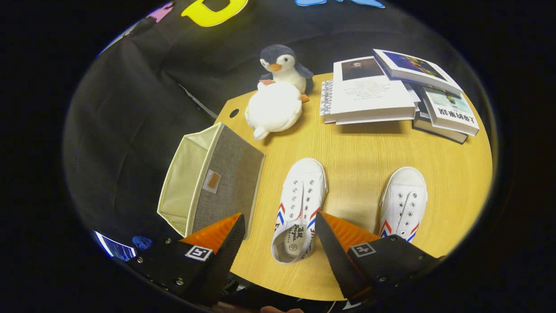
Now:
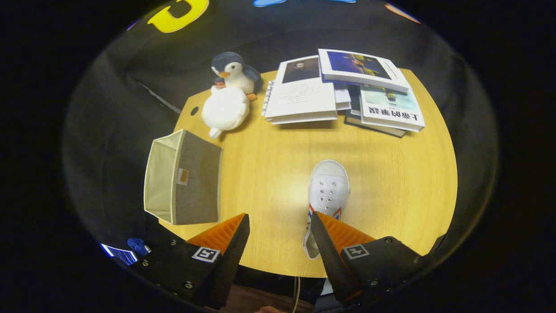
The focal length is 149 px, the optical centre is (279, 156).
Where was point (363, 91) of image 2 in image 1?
[427, 92]
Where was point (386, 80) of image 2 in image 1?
[445, 81]
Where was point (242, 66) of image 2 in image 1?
[295, 60]
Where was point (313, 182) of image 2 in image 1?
[391, 194]
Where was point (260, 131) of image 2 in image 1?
[316, 134]
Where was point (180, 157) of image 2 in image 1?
[212, 156]
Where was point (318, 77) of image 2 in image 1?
[383, 75]
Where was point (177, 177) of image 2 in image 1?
[204, 180]
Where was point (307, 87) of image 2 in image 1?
[374, 83]
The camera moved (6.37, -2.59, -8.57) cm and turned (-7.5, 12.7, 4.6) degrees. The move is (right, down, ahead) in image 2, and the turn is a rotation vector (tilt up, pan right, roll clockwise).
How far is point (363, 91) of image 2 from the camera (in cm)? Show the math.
In image 1: (427, 92)
Lens distortion: too large to triangulate
Depth: about 28.9 cm
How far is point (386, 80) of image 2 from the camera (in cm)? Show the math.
In image 1: (445, 81)
Lens distortion: too large to triangulate
Depth: about 23.0 cm
